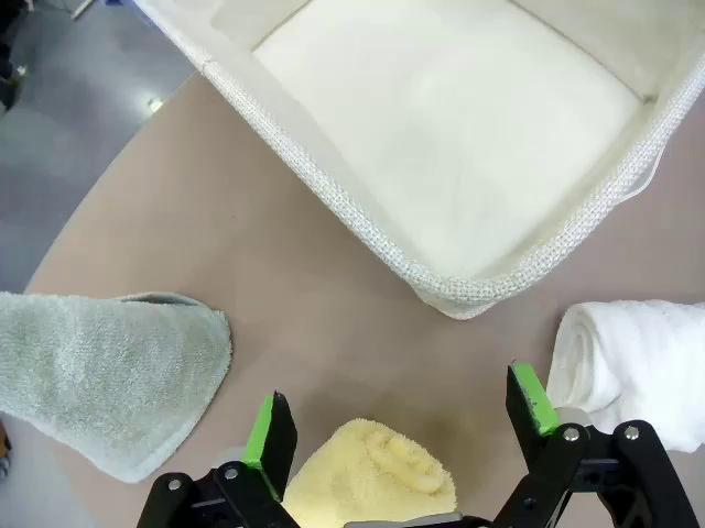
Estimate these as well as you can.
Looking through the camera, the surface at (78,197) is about 151.6 cm away.
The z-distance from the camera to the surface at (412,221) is 24.7 cm.
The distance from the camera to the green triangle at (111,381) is 16.8 cm.
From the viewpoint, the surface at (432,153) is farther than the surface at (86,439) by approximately 7.5 cm.
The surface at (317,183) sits 11.7 cm from the camera.
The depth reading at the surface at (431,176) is 24.7 cm.
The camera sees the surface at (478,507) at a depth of 21.9 cm.
